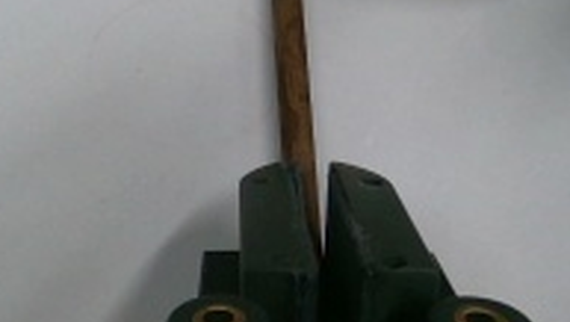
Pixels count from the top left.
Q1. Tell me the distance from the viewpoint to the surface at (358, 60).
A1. 139 mm.

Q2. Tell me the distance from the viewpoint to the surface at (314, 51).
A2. 138 mm.

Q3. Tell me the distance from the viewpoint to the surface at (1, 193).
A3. 111 mm.

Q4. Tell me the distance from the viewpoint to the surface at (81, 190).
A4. 114 mm.

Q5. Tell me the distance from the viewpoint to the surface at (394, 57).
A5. 141 mm.

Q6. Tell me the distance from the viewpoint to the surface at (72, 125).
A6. 120 mm.

